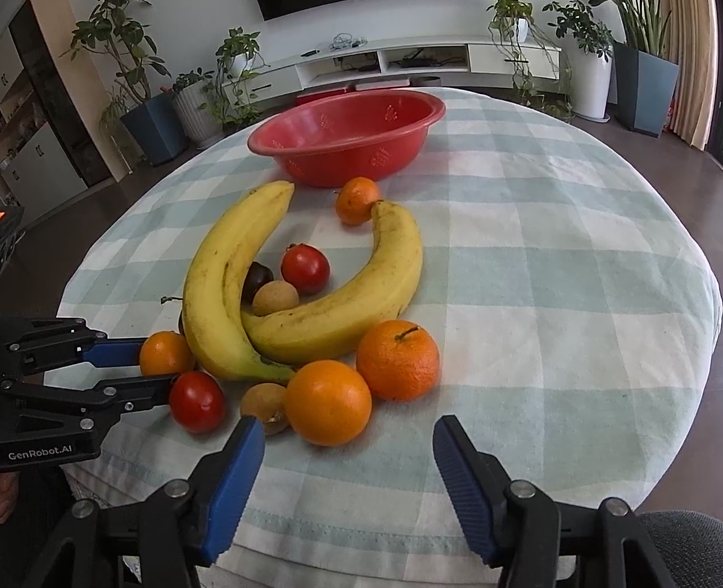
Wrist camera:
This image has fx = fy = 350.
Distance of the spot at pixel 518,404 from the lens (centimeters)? I'd say 14.6 centimeters.
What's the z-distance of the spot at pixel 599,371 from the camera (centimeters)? 14.7 centimeters.
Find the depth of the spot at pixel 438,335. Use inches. Depth: 7.2 inches.
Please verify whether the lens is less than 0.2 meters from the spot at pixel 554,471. Yep.
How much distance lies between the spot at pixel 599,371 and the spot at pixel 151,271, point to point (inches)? Best guess: 14.2 inches.
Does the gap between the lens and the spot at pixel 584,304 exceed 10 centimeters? Yep.
